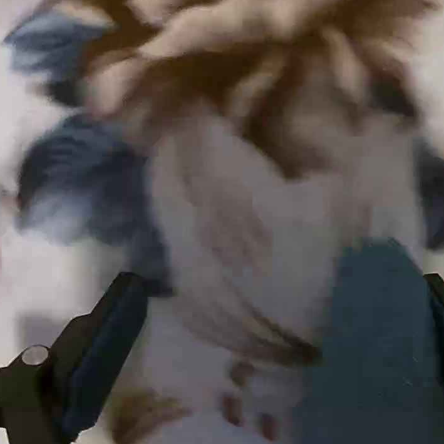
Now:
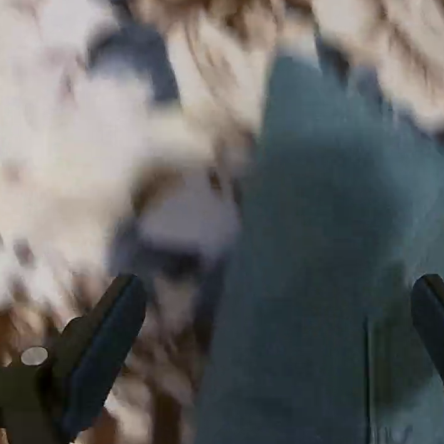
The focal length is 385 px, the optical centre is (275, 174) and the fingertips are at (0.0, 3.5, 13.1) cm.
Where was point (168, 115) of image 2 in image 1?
[151, 302]
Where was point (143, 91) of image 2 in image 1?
[107, 257]
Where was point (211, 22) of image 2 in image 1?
[227, 131]
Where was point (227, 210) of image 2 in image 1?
[250, 443]
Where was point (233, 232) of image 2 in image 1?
out of view
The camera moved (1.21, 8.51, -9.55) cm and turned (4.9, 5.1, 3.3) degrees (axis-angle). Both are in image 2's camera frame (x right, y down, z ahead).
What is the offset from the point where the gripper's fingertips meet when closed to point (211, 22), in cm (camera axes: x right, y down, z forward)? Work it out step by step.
In image 1: (227, 131)
Lens distortion: too large to triangulate
Estimated depth ≈ 21.5 cm
Right of the camera ≈ -3.8 cm
Down from the camera ≈ -9.1 cm
Offset = (right, down, depth) − fingertips = (-3.8, -9.1, 21.5) − (0.0, 3.5, 13.1) = (-3.8, -12.6, 8.4) cm
Between the fingers? no
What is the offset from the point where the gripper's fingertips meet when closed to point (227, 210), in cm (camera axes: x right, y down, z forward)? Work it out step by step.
In image 1: (250, 443)
Lens distortion: too large to triangulate
Estimated depth ≈ 19.2 cm
Right of the camera = (x − centre x) × depth ÷ focal length = (227 − 275) × 19.2 ÷ 385 = -2.4 cm
Down from the camera = (y − centre y) × depth ÷ focal length = (210 − 174) × 19.2 ÷ 385 = 1.8 cm
Offset = (right, down, depth) − fingertips = (-2.4, 1.8, 19.2) − (0.0, 3.5, 13.1) = (-2.4, -1.7, 6.1) cm
Between the fingers? no
